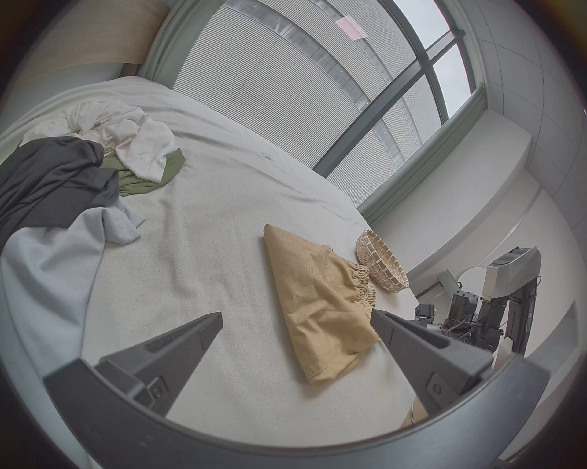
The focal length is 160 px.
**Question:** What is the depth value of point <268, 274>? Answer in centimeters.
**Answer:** about 25.3 centimeters

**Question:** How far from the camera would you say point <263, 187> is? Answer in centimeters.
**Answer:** about 43.2 centimeters

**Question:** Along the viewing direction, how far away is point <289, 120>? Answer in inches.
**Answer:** about 41.6 inches

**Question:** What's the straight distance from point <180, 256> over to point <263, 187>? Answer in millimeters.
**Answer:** about 309 millimeters

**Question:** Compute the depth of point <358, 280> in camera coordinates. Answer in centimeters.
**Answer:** about 32.9 centimeters

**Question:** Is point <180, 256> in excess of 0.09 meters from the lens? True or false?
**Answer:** true

